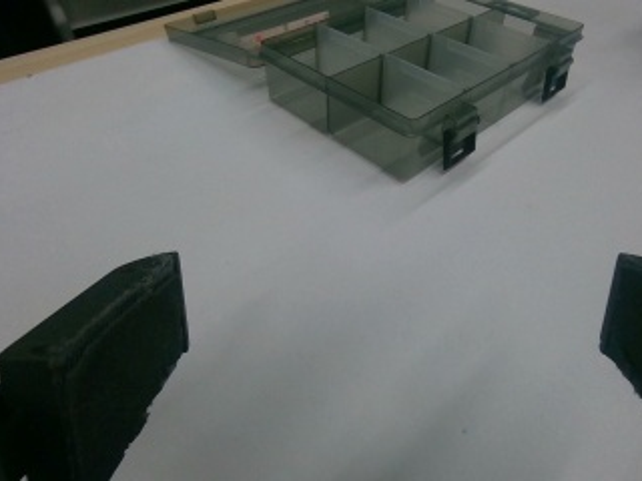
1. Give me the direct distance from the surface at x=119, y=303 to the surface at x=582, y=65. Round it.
41 centimetres
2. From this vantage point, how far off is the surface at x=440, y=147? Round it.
25 centimetres
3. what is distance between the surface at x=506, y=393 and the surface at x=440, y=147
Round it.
14 centimetres
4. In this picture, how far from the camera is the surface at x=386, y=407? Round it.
17 centimetres
